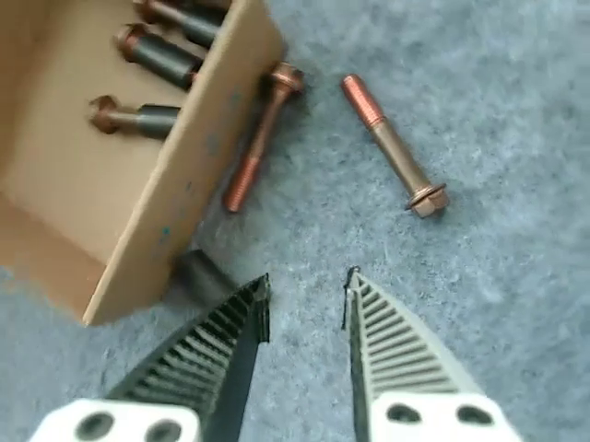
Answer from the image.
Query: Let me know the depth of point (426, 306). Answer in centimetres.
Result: 19.0 centimetres
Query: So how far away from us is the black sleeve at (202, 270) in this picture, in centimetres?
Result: 20.9 centimetres
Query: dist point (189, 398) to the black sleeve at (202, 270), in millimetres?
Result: 130 millimetres
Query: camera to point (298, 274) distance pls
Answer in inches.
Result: 8.2 inches
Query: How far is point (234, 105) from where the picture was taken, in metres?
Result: 0.192 metres
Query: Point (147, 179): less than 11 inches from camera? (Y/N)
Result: Y
